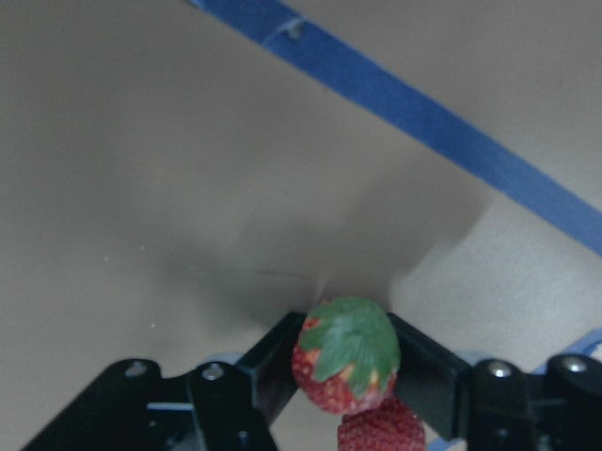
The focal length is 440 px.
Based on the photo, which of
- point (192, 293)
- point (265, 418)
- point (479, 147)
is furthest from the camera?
point (192, 293)

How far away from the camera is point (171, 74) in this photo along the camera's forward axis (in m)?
0.10

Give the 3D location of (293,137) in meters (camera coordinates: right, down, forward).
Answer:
(-0.003, -0.021, 0.107)

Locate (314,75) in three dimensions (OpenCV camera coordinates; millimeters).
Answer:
(1, -33, 99)

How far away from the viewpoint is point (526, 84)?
0.327 feet

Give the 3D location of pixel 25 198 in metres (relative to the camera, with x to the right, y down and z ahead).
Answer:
(-0.076, -0.007, 0.118)

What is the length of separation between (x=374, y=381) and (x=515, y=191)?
63 millimetres

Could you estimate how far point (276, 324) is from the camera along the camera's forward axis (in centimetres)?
14.5

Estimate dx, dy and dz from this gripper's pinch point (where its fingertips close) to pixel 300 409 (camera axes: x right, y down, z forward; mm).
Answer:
(-14, 34, 12)

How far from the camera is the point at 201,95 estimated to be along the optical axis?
102mm

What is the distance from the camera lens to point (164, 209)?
119mm

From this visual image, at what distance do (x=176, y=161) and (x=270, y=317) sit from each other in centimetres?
6.0

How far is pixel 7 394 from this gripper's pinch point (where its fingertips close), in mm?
130

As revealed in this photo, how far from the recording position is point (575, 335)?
14.8cm

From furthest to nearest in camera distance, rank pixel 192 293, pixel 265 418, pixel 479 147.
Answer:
1. pixel 192 293
2. pixel 479 147
3. pixel 265 418

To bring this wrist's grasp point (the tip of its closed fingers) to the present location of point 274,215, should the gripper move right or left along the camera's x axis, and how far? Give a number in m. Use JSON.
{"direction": "left", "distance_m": 0.021}

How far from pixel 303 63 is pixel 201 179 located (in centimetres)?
4.0

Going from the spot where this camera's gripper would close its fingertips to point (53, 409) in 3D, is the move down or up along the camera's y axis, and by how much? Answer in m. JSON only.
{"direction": "down", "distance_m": 0.035}

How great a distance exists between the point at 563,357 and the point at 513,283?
30 millimetres

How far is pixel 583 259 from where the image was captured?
129 mm

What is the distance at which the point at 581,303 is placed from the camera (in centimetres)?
13.9

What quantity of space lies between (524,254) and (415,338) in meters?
0.04

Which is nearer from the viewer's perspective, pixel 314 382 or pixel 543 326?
pixel 314 382

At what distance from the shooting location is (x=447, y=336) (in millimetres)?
148

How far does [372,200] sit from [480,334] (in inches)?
2.60

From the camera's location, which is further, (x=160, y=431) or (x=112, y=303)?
(x=112, y=303)

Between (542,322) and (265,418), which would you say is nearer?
(265,418)
